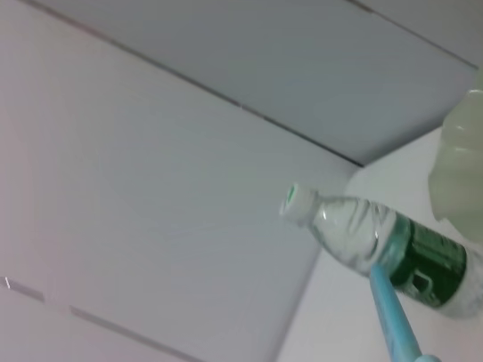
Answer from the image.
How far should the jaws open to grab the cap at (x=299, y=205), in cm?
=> Approx. 2.6 cm.
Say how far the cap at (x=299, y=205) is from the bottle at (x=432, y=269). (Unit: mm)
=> Approx. 114 mm.
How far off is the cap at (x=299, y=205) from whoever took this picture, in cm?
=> Approx. 41.9 cm.
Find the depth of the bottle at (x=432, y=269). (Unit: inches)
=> Approx. 16.6 in.
